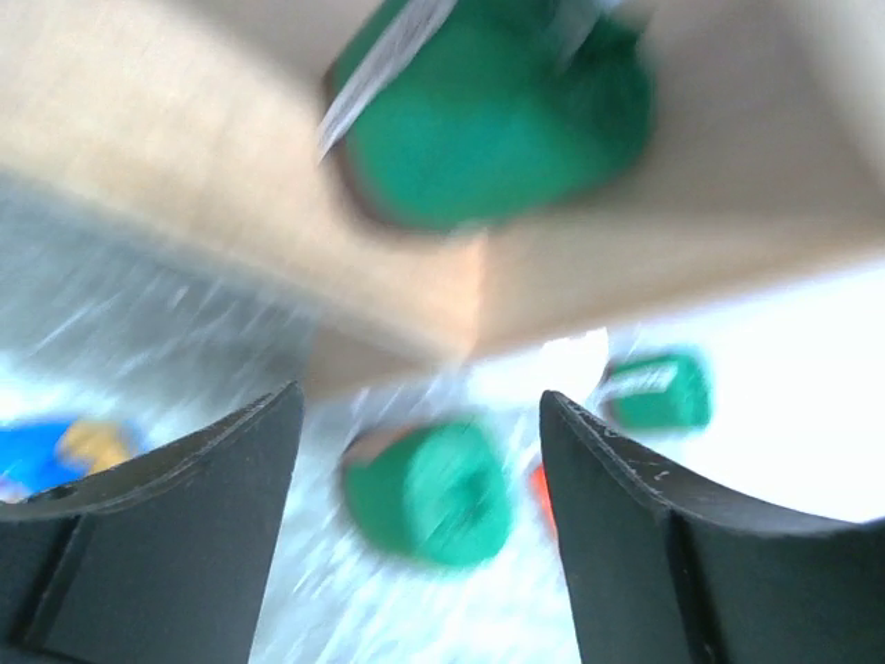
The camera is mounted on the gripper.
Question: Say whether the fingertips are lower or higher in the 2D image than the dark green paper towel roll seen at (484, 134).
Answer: lower

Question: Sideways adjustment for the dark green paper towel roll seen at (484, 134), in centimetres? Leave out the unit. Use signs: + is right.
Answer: 2.1

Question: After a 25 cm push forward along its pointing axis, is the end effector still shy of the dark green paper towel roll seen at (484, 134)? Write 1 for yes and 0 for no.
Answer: 0

